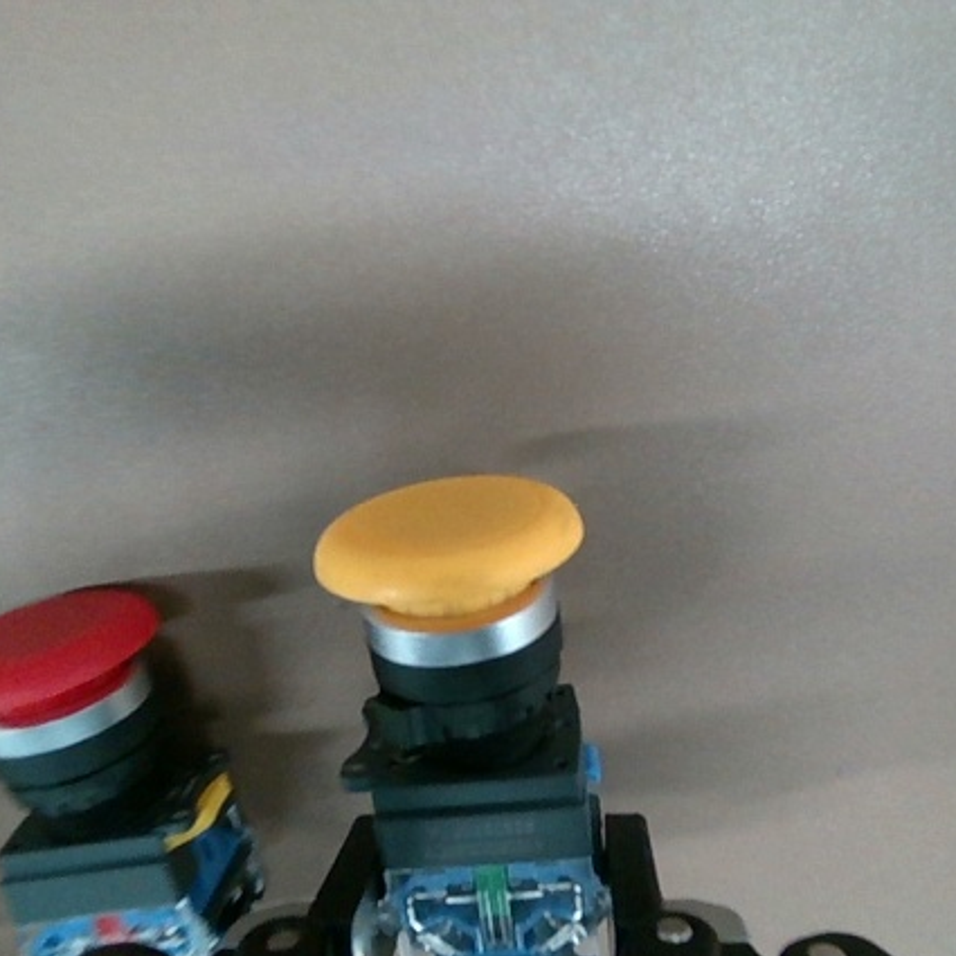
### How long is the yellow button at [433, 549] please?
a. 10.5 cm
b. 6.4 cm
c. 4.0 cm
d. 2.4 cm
c

